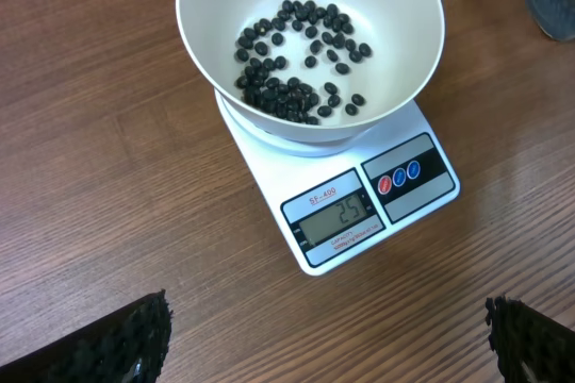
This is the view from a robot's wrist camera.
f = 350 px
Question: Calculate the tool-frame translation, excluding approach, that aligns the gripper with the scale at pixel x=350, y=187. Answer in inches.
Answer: It's 0.4 inches to the right and 1.8 inches down in the gripper's frame.

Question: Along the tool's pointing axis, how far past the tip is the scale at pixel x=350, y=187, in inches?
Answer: The scale at pixel x=350, y=187: 7.0 inches.

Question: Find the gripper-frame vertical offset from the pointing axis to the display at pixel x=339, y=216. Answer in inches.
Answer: Shift 2.5 inches down.

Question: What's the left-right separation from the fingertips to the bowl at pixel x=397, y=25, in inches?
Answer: 1.8 inches to the right.

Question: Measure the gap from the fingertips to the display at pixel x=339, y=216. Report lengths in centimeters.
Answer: My estimate: 17.6 centimeters.

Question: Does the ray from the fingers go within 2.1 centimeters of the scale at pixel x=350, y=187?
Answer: No.

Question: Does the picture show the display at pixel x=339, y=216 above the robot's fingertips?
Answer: Yes.

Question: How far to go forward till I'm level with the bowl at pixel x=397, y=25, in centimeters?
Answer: That'd be 22.7 centimeters.

